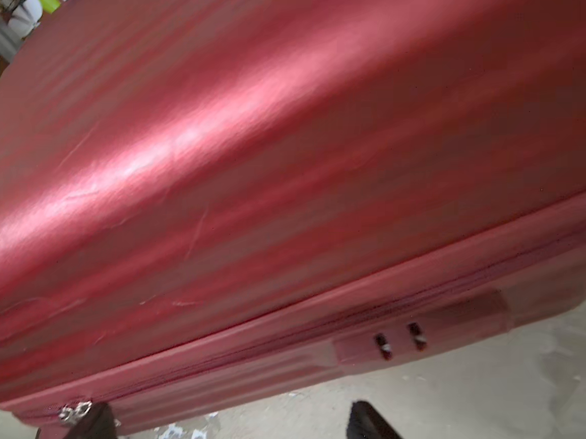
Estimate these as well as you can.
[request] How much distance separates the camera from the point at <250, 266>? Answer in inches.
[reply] 5.3
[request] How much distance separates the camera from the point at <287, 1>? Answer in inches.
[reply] 4.2
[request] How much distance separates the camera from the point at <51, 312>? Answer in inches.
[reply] 5.4
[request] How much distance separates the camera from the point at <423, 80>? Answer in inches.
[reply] 4.0
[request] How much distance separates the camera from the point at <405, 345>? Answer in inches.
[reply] 7.3
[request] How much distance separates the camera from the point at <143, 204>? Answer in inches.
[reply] 4.3
